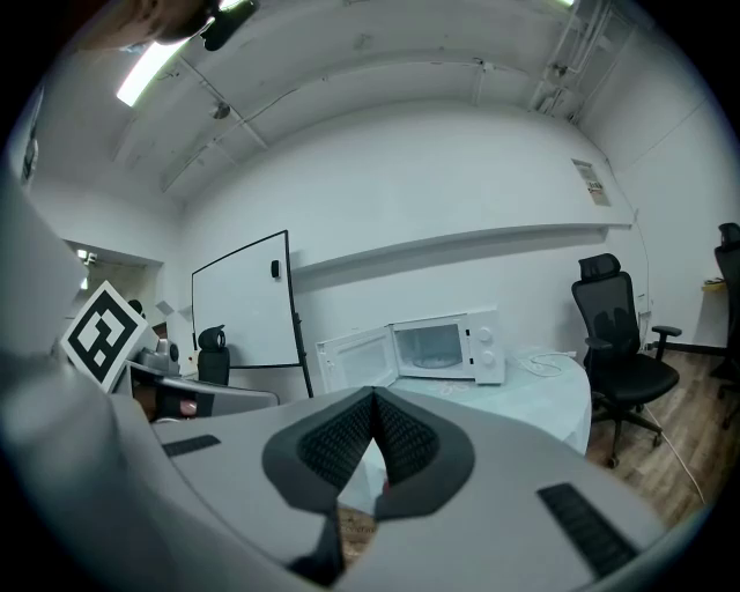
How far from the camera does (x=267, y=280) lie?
1.059 meters

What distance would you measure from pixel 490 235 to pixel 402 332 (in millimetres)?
995

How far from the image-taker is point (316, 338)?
131.2cm

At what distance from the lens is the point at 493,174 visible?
101.7cm

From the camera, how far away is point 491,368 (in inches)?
18.47

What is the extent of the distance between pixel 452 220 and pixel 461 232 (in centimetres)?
10.5

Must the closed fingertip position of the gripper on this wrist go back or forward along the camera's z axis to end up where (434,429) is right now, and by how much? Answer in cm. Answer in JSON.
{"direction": "back", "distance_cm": 5.3}

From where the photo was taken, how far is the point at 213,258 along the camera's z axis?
1422mm

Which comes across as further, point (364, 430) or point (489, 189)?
point (489, 189)

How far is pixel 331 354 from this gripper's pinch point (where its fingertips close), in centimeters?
42.4

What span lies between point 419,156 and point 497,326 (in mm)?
1375

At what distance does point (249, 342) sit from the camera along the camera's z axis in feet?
3.505

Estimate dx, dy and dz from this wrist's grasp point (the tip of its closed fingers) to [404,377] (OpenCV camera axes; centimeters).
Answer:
(14.7, 30.1, 63.6)

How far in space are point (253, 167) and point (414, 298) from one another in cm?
219.3

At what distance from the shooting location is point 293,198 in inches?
50.19

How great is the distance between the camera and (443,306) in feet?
3.810

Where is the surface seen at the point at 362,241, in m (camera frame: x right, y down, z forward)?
(-0.071, -0.390, 1.135)

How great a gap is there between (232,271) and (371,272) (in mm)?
1081

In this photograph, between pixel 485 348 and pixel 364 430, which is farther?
pixel 485 348

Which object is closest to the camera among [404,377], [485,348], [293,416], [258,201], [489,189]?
[293,416]

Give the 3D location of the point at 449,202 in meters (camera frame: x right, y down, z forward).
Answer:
(0.525, -0.665, 1.058)

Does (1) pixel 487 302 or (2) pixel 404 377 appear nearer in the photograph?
(2) pixel 404 377

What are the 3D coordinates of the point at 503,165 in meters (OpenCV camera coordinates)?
(1.055, -1.079, 1.006)

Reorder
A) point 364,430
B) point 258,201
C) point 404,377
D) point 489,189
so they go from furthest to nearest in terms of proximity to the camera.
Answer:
point 258,201
point 489,189
point 404,377
point 364,430

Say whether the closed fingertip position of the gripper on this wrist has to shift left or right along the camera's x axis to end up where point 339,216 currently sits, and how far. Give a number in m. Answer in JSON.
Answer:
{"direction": "left", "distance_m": 0.236}

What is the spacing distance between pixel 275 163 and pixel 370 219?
50.99 inches

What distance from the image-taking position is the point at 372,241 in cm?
112.3
